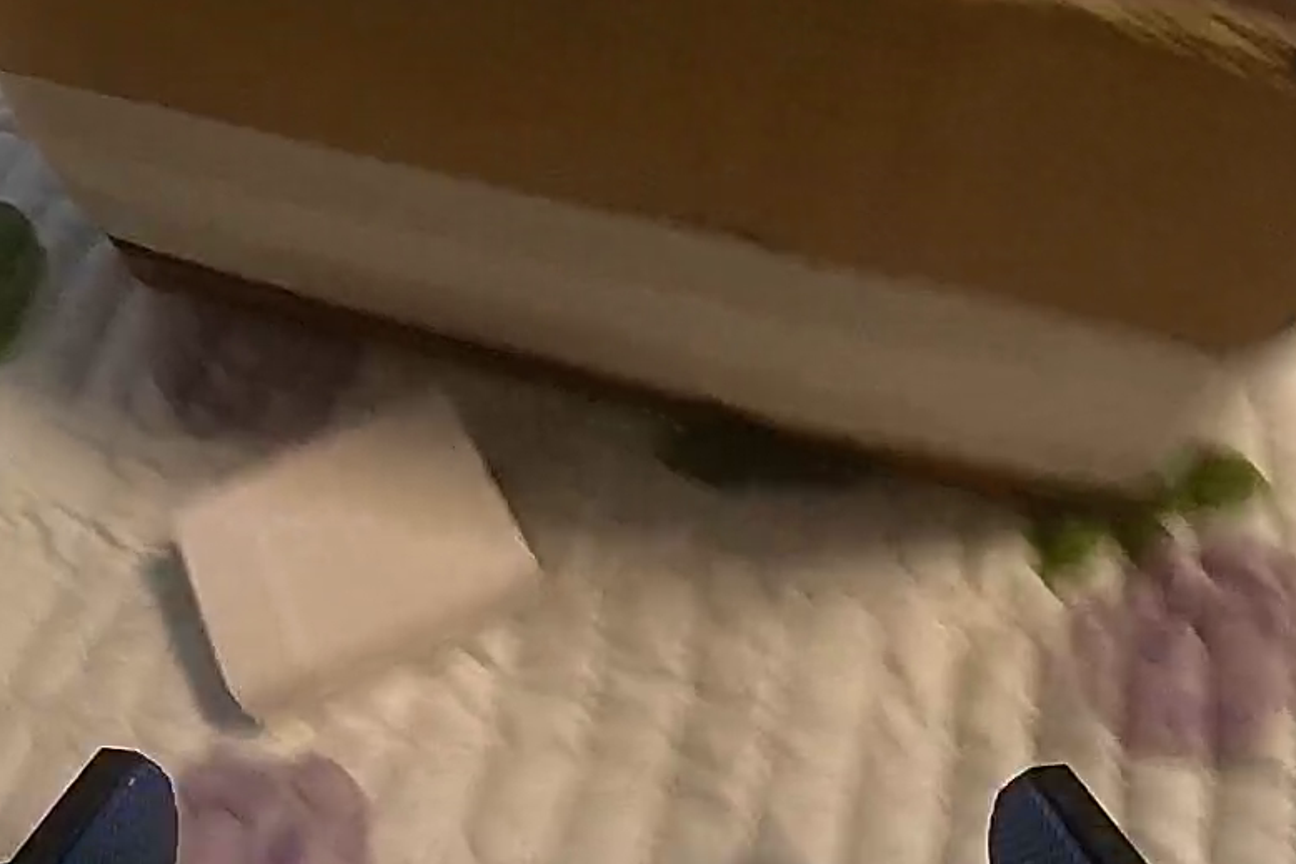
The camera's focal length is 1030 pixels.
The distance from the camera to the white charger block is 159 millimeters.
The white charger block has a width of 52 millimeters.
